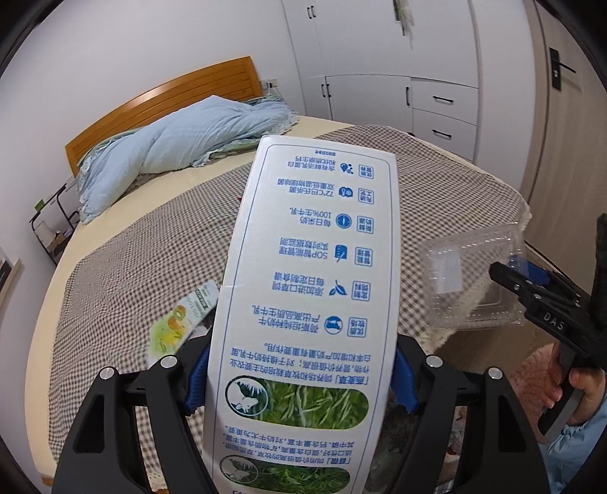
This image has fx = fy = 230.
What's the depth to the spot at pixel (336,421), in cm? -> ~6.8 centimeters
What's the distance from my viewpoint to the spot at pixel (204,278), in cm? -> ~44.9 centimeters
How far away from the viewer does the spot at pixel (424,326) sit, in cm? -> ~29.6 centimeters
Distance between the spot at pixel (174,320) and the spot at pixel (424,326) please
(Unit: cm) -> ~41.8 centimeters
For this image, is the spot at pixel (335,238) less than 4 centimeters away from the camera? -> no
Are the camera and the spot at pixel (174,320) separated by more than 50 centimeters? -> no
